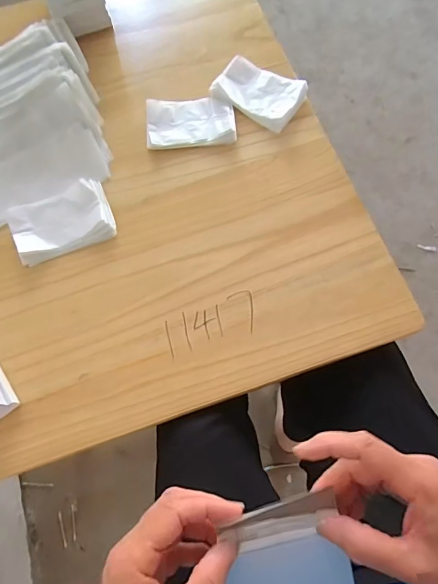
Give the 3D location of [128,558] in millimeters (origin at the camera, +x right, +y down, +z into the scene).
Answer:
(-53, 158, 240)

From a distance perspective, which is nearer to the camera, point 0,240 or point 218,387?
point 218,387

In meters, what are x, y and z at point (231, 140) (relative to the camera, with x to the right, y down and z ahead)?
(0.018, -0.221, 0.591)

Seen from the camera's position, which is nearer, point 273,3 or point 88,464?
point 88,464

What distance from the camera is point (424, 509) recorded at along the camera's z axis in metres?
0.235

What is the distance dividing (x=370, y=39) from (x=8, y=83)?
1104 mm

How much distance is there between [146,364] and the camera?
0.498 m

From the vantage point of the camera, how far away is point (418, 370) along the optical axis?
3.029 feet

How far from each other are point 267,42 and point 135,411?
58.9cm

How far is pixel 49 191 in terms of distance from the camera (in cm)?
56.8

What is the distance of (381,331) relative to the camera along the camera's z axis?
1.631ft

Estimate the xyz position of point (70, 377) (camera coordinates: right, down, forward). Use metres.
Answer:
(-0.180, 0.103, 0.494)

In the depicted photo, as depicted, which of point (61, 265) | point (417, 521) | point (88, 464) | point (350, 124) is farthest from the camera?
point (350, 124)

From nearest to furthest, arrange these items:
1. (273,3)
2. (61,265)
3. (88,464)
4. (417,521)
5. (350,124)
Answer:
1. (417,521)
2. (61,265)
3. (88,464)
4. (350,124)
5. (273,3)

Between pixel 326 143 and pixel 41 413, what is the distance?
1.718ft

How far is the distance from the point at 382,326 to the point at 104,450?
68.8 cm

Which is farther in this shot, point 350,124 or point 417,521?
point 350,124

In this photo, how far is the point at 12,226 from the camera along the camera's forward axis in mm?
548

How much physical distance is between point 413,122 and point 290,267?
87.7 centimetres

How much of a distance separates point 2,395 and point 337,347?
395mm

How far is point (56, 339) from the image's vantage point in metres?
0.514

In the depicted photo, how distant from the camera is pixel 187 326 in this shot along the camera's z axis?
0.509 metres

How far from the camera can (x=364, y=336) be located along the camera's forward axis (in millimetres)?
497
